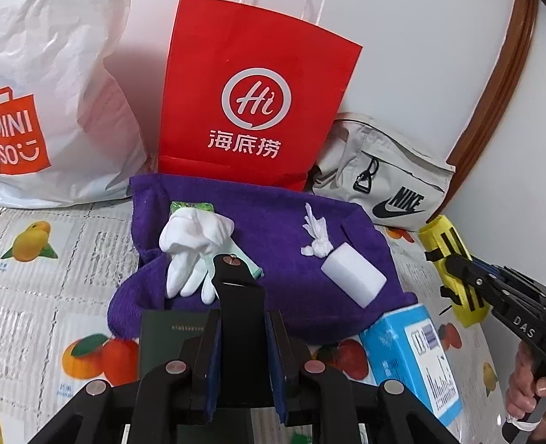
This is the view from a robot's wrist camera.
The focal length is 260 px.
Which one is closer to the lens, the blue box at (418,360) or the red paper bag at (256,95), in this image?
blue box
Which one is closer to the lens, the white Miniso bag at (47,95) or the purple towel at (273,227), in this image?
white Miniso bag
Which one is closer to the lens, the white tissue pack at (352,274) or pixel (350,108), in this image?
white tissue pack at (352,274)
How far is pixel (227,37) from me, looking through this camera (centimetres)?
23.8
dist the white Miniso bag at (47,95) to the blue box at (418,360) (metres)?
0.451
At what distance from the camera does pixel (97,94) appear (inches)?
7.7
